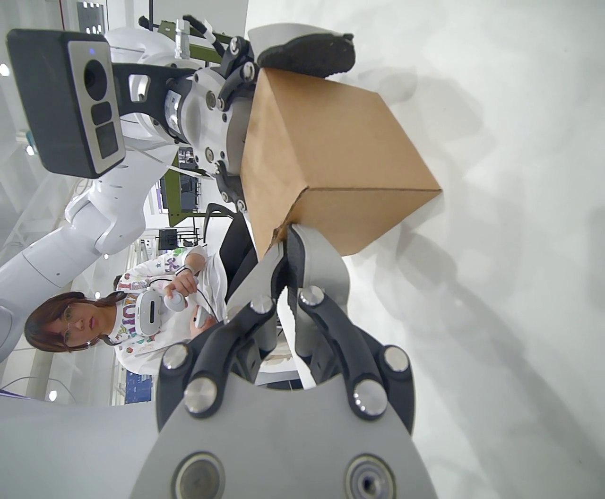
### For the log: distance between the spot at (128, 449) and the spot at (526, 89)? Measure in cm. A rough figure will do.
Around 51 cm.

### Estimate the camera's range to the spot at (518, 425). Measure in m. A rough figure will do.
0.09 m, roughly.

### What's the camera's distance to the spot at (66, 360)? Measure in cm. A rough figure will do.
I'd say 335 cm.

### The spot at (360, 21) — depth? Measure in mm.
Roughly 157 mm from the viewpoint.

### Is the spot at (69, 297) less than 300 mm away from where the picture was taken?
no

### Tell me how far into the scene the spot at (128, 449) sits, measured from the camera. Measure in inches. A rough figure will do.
Roughly 11 in.

